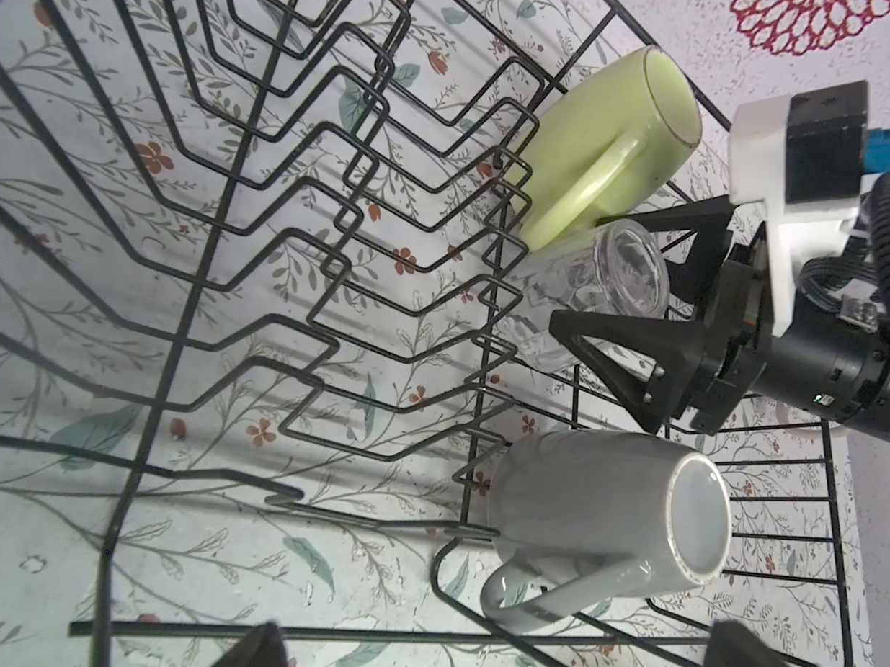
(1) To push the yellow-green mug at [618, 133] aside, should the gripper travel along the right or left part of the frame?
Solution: Right
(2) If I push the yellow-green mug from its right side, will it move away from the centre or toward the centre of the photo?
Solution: Toward the centre
